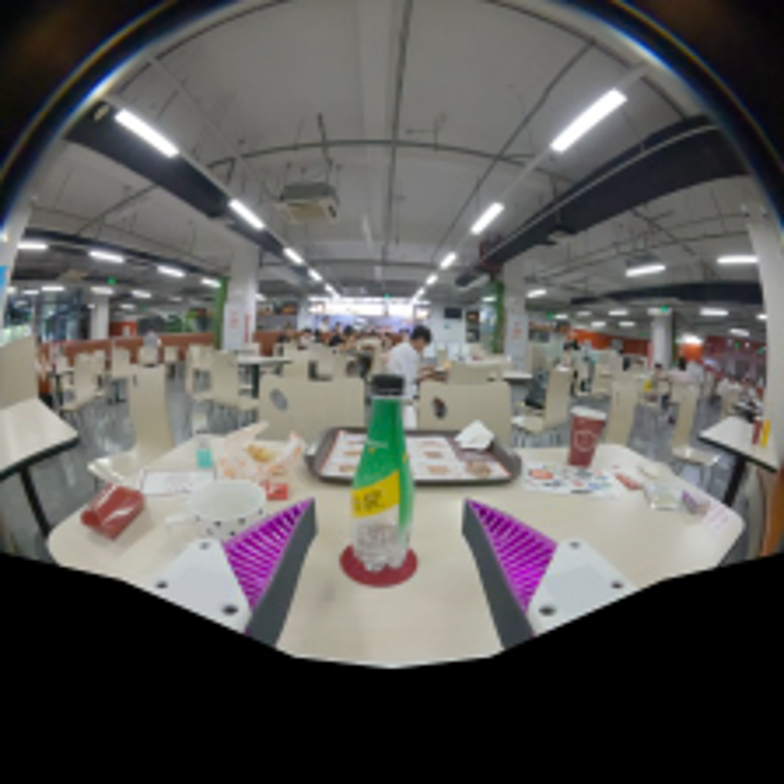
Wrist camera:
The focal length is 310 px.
Query: Let's figure out how wide the green bottle near 379,498 is. Report lengths in centimeters.
Result: approx. 4.7 centimeters
